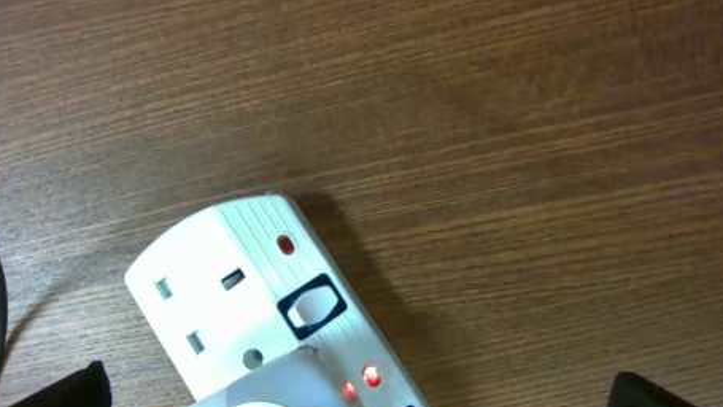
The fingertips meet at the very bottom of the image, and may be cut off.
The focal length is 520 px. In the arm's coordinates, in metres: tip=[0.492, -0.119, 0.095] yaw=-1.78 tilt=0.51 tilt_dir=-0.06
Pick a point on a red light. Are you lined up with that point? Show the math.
Red light: at (372, 377)
Where the gripper would land: (380, 326)
Offset right in the picture ~ -0.003 m
Offset up in the picture ~ -0.017 m
Picture right, in the arm's axes = (cos(yaw), sin(yaw)) = (cos(-1.78), sin(-1.78)) = (-0.208, -0.978)
Picture up, in the arm's axes = (-sin(yaw), cos(yaw)) = (0.978, -0.208)
Move = offset right * picture right + offset up * picture up = -0.003 * (-0.208, -0.978) + (-0.017) * (0.978, -0.208) = (-0.016, 0.006) m
Goal = tip + move = (0.492, -0.119) + (-0.016, 0.006) = (0.476, -0.113) m
Length of the move = sqrt((-0.016)**2 + 0.006**2) = 0.017 m
Lined up (within 0.02 m)? 0.017 < 0.02, so yes
